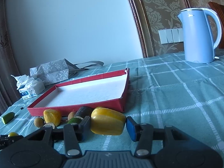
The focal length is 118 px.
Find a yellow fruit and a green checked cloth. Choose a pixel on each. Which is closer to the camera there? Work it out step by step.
Yellow fruit: at (107, 124), depth ≈ 12.7 cm
Green checked cloth: at (183, 100), depth ≈ 21.1 cm
Compare the depths: 12.7 < 21.1
Answer: yellow fruit
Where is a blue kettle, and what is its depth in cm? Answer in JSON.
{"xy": [199, 35], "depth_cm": 32.0}
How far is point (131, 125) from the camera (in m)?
0.10
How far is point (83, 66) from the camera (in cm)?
69.0
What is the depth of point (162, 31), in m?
0.60
